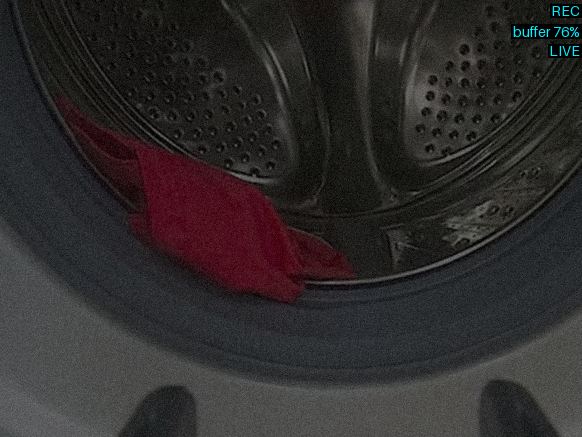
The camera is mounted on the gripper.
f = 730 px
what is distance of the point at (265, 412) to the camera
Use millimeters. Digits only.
379
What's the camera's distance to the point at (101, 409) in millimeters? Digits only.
385
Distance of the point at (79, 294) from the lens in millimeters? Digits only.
358
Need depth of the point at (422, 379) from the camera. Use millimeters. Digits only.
361
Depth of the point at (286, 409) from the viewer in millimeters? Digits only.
378
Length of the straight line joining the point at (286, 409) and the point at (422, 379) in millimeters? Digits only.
76
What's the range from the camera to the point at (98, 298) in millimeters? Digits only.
357
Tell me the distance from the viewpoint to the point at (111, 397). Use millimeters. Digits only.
380
